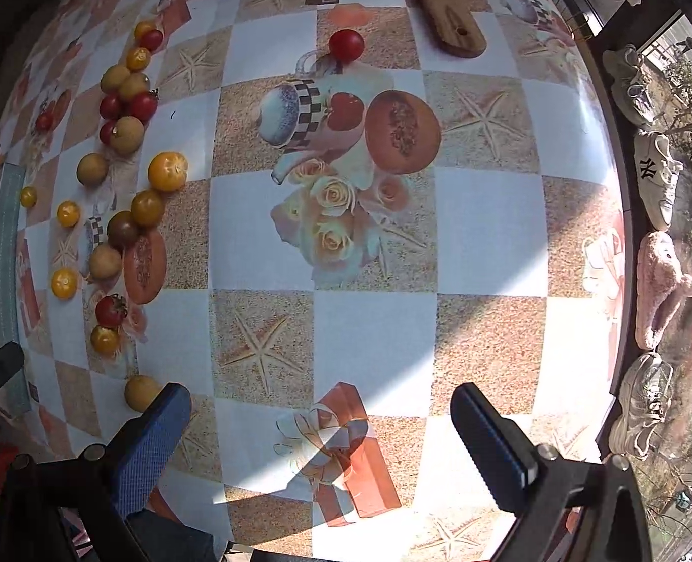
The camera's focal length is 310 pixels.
Depth-wise, of the surface at column 554, row 220 and the surface at column 181, row 332, the nearer is the surface at column 554, row 220.
The distance between the lens and the surface at column 501, row 147 is 14.5cm.
The vector from the surface at column 501, row 147 to the surface at column 220, row 223 has a length of 16.4cm.
The distance between the lens and the surface at column 411, row 182 is 15.2cm.
